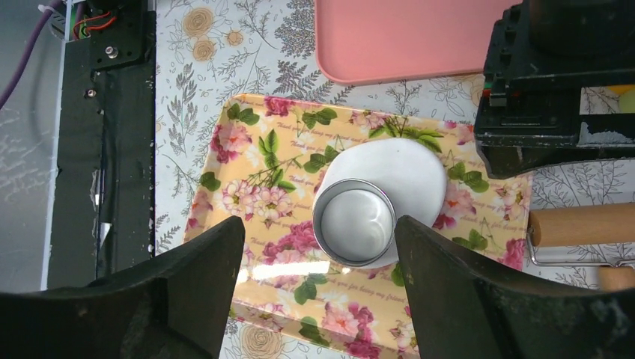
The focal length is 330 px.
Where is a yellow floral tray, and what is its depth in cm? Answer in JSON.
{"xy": [332, 304], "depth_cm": 28.7}
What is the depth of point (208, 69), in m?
0.37
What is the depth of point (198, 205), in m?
0.32
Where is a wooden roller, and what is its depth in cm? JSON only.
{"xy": [591, 224], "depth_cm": 24.5}
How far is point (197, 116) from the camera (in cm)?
35.6
